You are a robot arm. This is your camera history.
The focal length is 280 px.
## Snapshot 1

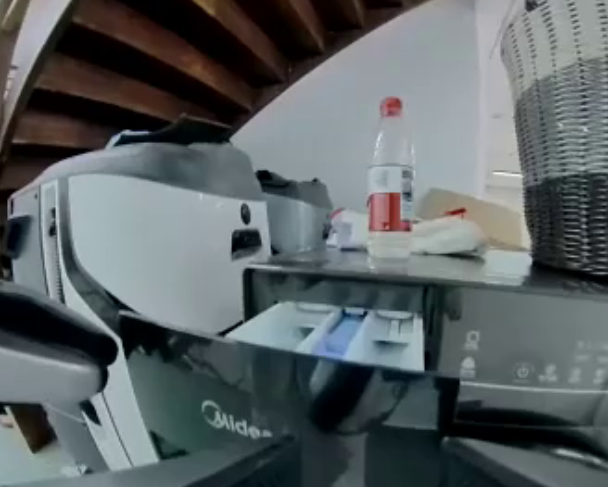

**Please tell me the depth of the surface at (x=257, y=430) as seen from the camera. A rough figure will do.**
10 cm

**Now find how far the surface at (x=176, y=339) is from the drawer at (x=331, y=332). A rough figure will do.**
16 cm

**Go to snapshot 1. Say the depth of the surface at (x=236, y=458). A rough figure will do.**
7 cm

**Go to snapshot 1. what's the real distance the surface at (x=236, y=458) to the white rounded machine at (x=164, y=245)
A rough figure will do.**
51 cm

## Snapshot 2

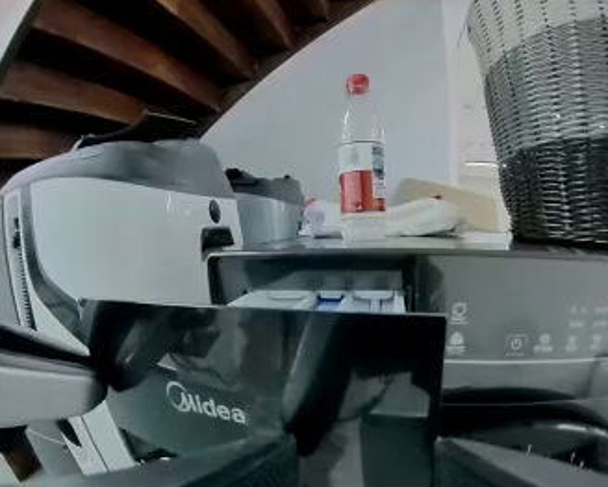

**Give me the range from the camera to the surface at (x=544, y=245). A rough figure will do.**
25 cm

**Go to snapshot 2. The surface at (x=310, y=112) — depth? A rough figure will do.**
166 cm

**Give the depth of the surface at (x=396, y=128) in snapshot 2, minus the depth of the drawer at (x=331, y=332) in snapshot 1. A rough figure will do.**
134 cm

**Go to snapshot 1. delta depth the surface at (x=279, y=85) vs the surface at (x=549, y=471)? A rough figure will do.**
171 cm

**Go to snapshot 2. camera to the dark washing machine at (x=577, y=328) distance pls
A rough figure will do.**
15 cm

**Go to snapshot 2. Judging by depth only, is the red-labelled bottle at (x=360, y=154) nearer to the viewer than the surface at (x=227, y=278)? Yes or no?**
No

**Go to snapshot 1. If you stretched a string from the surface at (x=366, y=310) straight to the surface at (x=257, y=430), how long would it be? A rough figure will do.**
19 cm

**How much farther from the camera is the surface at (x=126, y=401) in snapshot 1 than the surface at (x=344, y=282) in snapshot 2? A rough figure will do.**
24 cm

